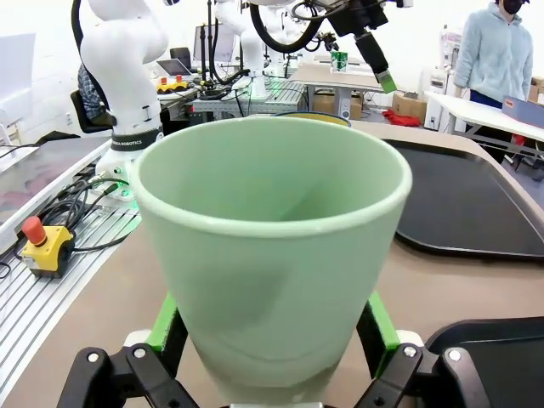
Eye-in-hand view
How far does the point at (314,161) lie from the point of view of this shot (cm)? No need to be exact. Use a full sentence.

The point at (314,161) has a depth from the camera of 12 centimeters.

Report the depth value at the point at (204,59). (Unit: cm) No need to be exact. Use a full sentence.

The distance between the lens and the point at (204,59) is 190 centimeters.

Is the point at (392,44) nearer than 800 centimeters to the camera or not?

yes

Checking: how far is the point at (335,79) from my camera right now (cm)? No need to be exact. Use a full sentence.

From where the picture was taken, the point at (335,79) is about 150 centimeters away.

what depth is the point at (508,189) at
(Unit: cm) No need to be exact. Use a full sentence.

Seen from the camera, the point at (508,189) lies at a depth of 42 centimeters.

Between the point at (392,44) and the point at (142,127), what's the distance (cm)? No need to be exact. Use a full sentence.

The point at (142,127) lies at a distance from the point at (392,44) of about 451 centimeters.

